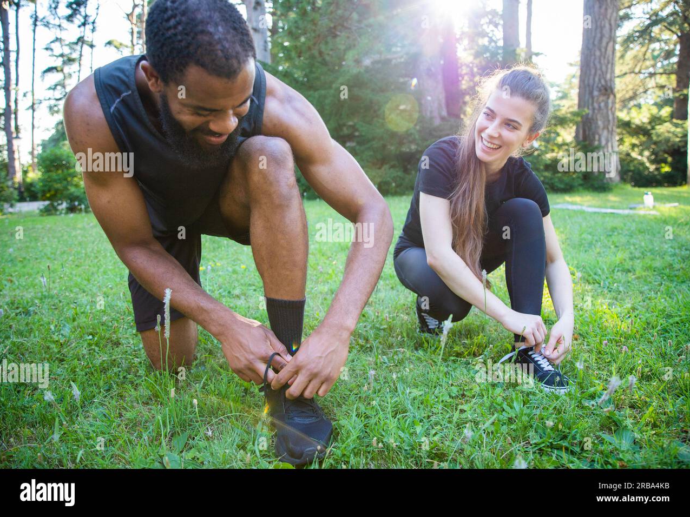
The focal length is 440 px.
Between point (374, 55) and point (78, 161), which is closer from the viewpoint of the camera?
point (78, 161)

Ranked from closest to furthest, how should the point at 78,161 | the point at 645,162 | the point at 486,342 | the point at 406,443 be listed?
the point at 406,443
the point at 78,161
the point at 486,342
the point at 645,162

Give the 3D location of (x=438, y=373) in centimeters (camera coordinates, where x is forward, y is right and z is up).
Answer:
(200, 43, -53)

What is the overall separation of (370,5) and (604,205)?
8.22 m

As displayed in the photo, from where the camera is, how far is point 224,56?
4.78 feet

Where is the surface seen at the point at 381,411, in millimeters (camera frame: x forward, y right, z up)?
(1742, 146, -607)

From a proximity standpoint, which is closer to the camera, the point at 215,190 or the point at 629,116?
the point at 215,190

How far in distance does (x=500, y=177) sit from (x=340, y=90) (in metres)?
10.8

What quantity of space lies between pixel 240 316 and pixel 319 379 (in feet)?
1.28

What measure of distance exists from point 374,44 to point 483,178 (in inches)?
435

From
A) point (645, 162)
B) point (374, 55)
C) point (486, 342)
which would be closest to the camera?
point (486, 342)

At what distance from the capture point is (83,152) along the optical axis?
1.70 m

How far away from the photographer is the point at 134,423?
5.69ft

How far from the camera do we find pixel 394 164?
12985 millimetres

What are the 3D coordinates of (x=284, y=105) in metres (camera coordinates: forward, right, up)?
(2.01, -0.27, 0.70)

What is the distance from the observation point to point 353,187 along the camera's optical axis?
1.96 meters

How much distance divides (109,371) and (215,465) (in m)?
1.10

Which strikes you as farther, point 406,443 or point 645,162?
point 645,162

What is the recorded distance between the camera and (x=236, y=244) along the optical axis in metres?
5.98

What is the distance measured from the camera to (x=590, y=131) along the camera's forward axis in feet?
43.6

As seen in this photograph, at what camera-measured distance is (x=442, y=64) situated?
13791 millimetres

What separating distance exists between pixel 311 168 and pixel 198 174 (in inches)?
19.6

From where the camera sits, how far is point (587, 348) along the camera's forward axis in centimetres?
220
